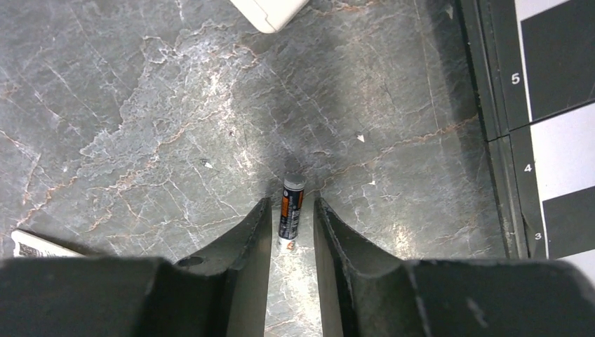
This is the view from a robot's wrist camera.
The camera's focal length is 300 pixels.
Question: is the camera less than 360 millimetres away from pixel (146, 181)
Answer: yes

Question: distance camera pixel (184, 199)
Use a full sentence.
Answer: Pixel (184, 199) appears at a camera distance of 154 millimetres.

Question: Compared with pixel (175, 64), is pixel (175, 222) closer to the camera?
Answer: no

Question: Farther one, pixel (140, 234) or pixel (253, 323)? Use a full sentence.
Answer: Of pixel (140, 234) and pixel (253, 323), the one with the larger depth is pixel (140, 234).

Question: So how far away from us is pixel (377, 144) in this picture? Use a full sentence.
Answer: The photo places pixel (377, 144) at a depth of 136 millimetres.

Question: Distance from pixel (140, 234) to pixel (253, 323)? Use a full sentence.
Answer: The vector from pixel (253, 323) to pixel (140, 234) has a length of 108 millimetres.

